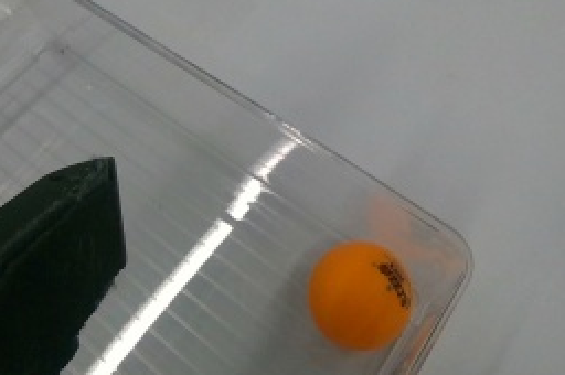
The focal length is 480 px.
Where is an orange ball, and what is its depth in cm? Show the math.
Location: (358, 296)
Edge pixels: (359, 241), (359, 349)
Span in pixels = 349 - 241 = 108 px
Real span ~ 4.0 cm
Distance = focal length * real span / span in pixels = 480 * 4.0 / 108 = 17.8 cm
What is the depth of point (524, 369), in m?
0.195
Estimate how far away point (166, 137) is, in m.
0.252
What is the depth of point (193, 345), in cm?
20.7
